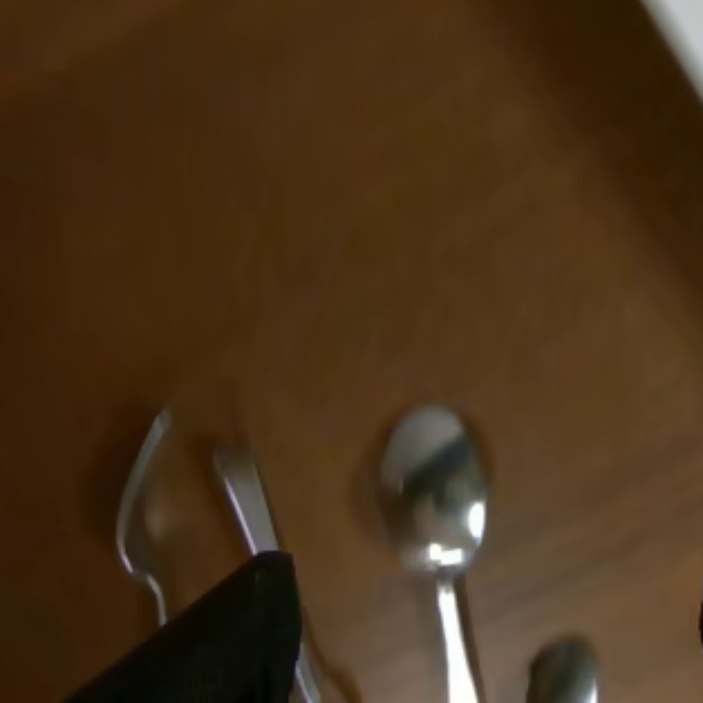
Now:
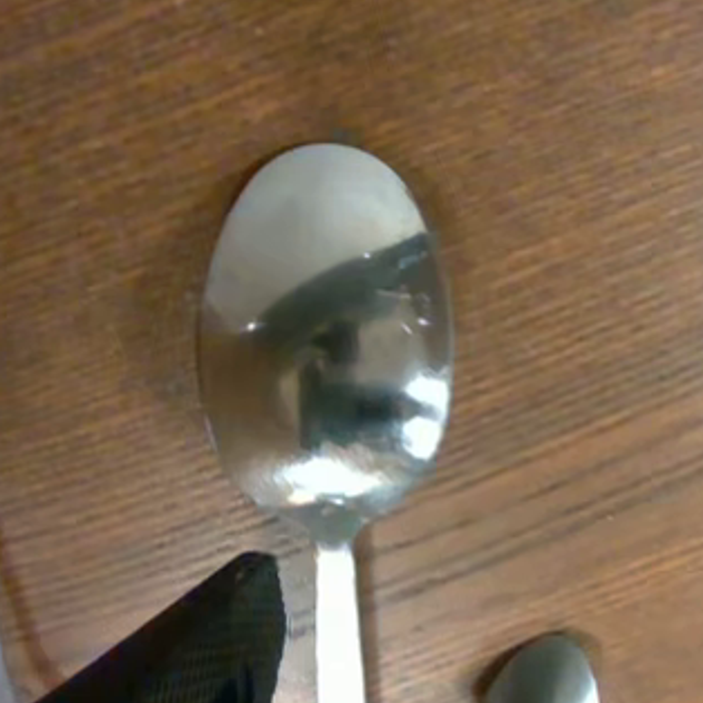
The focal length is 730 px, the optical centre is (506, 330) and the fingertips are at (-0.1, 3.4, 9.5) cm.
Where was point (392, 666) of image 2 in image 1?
[486, 660]
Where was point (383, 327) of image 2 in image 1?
[454, 483]
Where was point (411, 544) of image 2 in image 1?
[487, 590]
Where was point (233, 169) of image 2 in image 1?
[388, 422]
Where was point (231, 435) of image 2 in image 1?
[395, 538]
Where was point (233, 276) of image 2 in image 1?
[392, 466]
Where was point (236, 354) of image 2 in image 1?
[395, 501]
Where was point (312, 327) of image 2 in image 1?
[425, 485]
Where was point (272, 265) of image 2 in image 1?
[406, 463]
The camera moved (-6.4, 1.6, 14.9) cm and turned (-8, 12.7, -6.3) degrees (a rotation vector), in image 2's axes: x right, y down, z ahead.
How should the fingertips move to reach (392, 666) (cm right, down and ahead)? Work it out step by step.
In image 1: (486, 660)
Lens distortion: small
Corrected for the turn = (486, 660) rotated by (8, -12.7, 6.3) degrees = (295, 540)
Disparity in y = 540 - 666 = -126 px
Pixels from centre = 540 - 330 = 210 px
Depth = (focal length · move down - pixels from centre · move ahead) / disparity = (730 · 1.6 - 210 · 14.9) / (-126) = (1168 - 3129) / (-126) = -1961 / (-126) = 15.6 cm
Right of the camera = (x - centre x) · depth / focal length = (392 - 506) · 15.6 / 730 = -2.4 cm
Down from the camera = (y - centre y) · depth / focal length = (666 - 330) · 15.6 / 730 = 7.2 cm
From the fingertips = (right, down, depth) - fingertips = (-2.4, 7.2, 15.6) - (-0.1, 3.4, 9.5) = (-2.3, 3.8, 6.1) cm
Would closing now pinch that exact spot? no
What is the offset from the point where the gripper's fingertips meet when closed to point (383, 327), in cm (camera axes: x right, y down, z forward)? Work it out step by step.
In image 1: (454, 483)
Lens distortion: small
Corrected for the turn = (454, 483) rotated by (8, -12.7, 6.3) degrees = (277, 367)
Disparity in x = 277 - 383 = -106 px
Pixels from centre = 277 - 506 = -229 px
Depth = (focal length · move right - pixels from centre · move ahead) / disparity = (730 · (-6.4) - (-229) · 14.9) / (-106) = (-4672 - (-3412.1)) / (-106) = -1259.9 / (-106) = 11.9 cm
Right of the camera = (x - centre x) · depth / focal length = (383 - 506) · 11.9 / 730 = -2.0 cm
Down from the camera = (y - centre y) · depth / focal length = (327 - 330) · 11.9 / 730 = 0.0 cm
From the fingertips = (right, down, depth) - fingertips = (-2.0, 0.0, 11.9) - (-0.1, 3.4, 9.5) = (-1.9, -3.4, 2.4) cm
Would closing now pinch that exact spot? no
